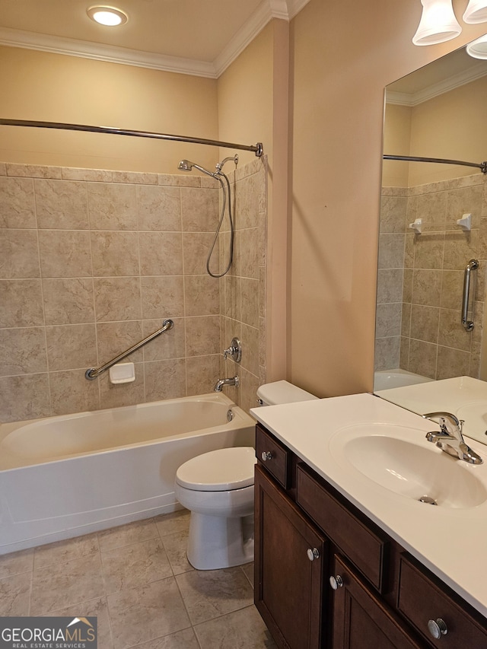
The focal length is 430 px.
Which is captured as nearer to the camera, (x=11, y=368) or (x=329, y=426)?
(x=329, y=426)

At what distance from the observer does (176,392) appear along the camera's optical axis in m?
3.12

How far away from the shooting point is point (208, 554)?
202 centimetres

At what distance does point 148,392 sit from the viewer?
119 inches

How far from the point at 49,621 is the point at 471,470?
1.74 m

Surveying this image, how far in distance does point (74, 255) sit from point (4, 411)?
1.08 meters

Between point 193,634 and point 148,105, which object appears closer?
point 193,634

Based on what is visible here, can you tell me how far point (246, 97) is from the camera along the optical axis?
251 cm

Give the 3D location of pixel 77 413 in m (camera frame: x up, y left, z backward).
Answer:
(-0.59, 1.11, -2.83)

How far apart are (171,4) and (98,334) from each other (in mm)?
1921

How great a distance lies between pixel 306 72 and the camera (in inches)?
81.4

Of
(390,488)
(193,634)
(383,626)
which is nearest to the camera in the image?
(383,626)

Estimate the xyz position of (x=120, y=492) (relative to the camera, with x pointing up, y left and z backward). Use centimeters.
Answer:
(-94, 69, -238)

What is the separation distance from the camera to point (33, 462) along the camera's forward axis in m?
2.22

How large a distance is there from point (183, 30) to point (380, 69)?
138 cm

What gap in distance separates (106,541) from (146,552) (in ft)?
0.83

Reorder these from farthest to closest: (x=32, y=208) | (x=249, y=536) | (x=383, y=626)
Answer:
(x=32, y=208) → (x=249, y=536) → (x=383, y=626)

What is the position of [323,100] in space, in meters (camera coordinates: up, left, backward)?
(1.02, -0.37, -1.95)

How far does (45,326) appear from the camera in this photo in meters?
2.71

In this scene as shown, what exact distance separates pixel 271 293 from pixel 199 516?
1192 millimetres

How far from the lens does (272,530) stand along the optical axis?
1.45 m

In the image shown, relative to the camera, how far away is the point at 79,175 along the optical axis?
8.75 feet

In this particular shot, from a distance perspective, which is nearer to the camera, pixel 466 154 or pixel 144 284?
pixel 466 154
